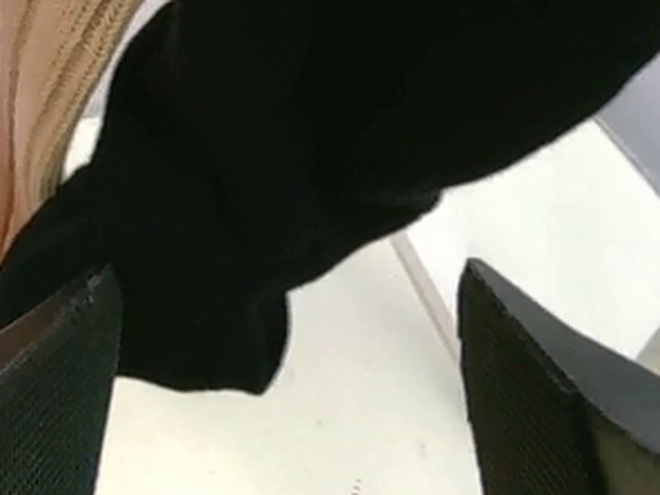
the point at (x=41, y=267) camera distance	14cm
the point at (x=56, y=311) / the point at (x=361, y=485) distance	33cm
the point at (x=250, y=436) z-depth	43cm
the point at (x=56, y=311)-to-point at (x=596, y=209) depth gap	46cm
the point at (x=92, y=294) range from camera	13cm
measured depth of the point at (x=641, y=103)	66cm
